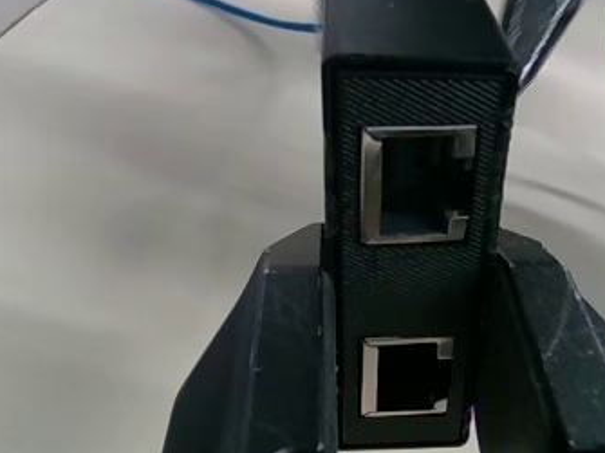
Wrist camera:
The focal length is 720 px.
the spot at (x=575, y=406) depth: 6 cm
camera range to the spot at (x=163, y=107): 33 cm
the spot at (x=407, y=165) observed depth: 8 cm
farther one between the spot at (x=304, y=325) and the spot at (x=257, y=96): the spot at (x=257, y=96)
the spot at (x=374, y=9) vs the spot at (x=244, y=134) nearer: the spot at (x=374, y=9)
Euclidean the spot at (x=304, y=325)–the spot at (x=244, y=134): 26 cm
